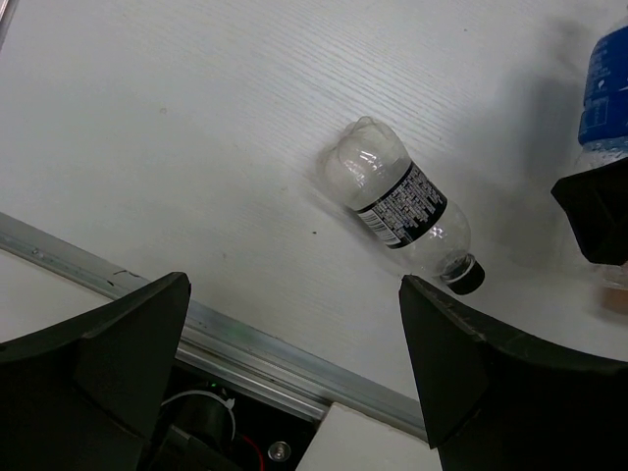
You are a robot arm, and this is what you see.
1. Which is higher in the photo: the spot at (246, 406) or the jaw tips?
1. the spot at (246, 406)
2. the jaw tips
2
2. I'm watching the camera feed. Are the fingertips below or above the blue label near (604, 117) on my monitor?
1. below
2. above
1
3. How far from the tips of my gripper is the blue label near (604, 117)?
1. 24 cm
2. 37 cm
1
